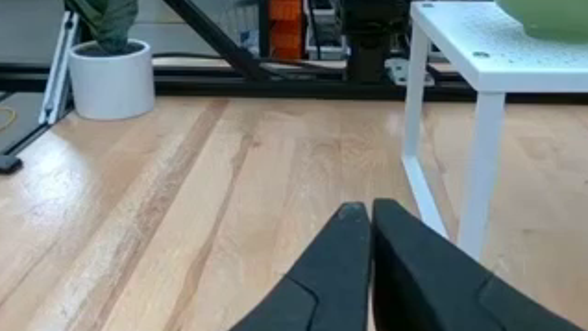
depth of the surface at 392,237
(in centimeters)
About 8.8 cm.
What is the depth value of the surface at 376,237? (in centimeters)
About 9.0 cm.
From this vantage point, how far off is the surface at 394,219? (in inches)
About 3.7 in.
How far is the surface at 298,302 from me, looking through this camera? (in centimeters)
About 6.8 cm.
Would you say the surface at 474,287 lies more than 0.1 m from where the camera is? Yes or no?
No.
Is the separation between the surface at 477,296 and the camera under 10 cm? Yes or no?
Yes.
